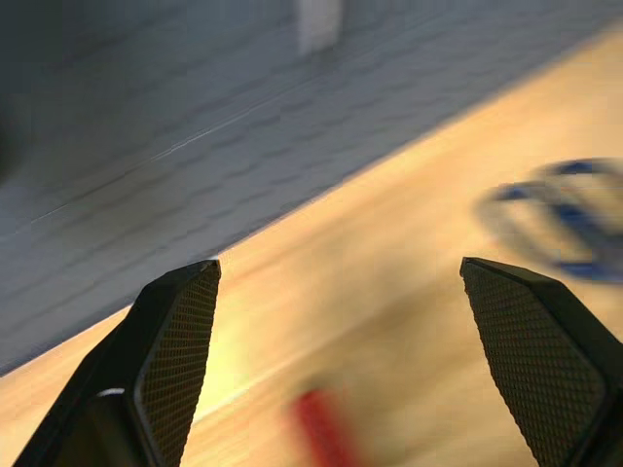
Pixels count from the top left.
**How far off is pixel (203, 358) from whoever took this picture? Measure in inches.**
3.4

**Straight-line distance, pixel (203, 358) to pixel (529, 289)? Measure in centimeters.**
7.1

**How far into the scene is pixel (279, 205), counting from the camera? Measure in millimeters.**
323

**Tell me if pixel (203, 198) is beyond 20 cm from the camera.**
yes

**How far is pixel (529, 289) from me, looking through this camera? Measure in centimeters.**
7.5

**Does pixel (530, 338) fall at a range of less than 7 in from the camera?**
yes

